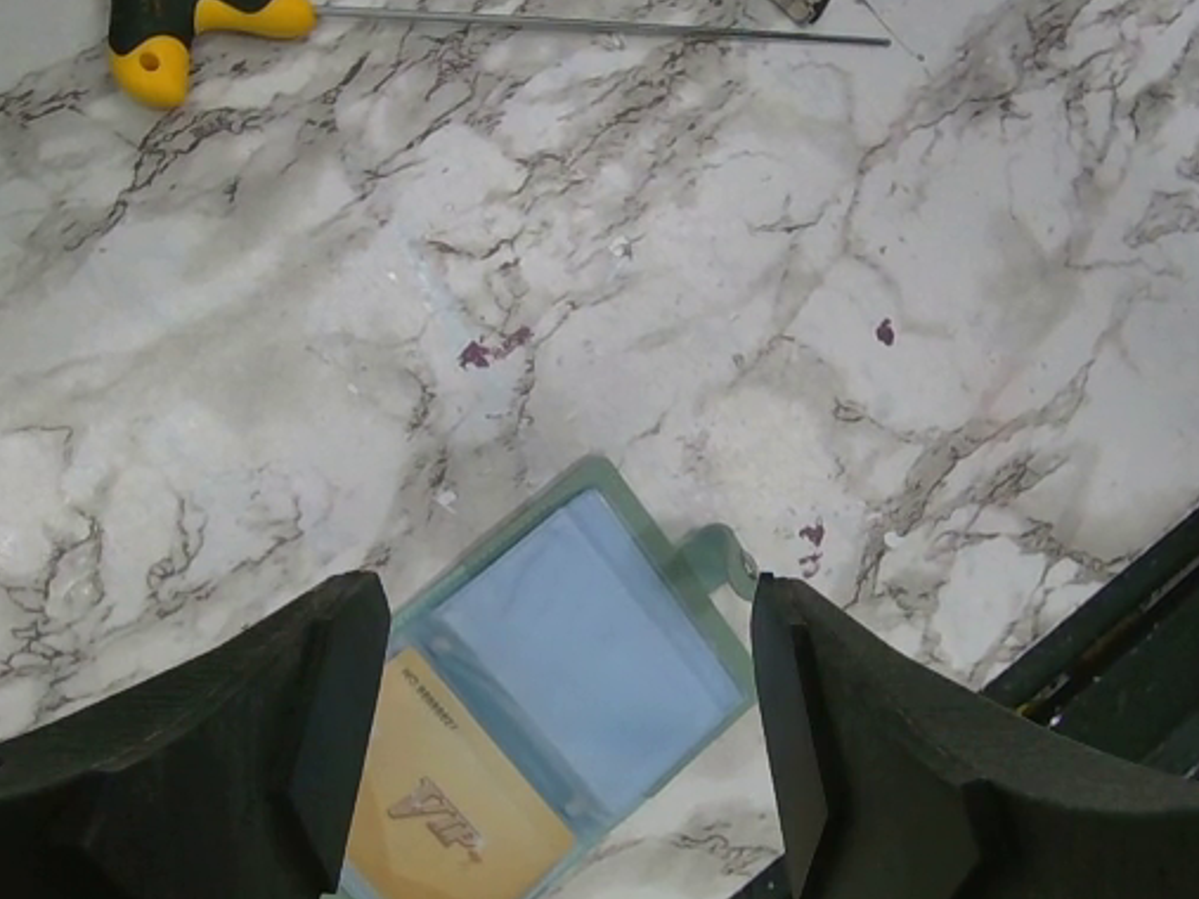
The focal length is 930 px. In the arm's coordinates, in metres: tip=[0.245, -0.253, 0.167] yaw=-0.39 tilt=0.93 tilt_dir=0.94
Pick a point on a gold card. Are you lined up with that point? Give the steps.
Gold card: at (450, 836)
Going straight down, the gripper lands at: (440, 548)
Error right in the image ≈ 0.002 m
Error up in the image ≈ -0.088 m
Image right, in the arm's axes = (cos(yaw), sin(yaw)) = (cos(-0.39), sin(-0.39)) = (0.925, -0.380)
Image up, in the arm's axes = (-sin(yaw), cos(yaw)) = (0.380, 0.925)
Move = error right × image right + error up × image up = 0.002 × (0.925, -0.380) + (-0.088) × (0.380, 0.925) = (-0.032, -0.082) m
New position = tip + move = (0.245, -0.253) + (-0.032, -0.082) = (0.213, -0.335) m
Distance to move = √((-0.032)² + (-0.082)²) = 0.088 m
Lined up (within 0.02 m)? 0.088 ≥ 0.02, so no
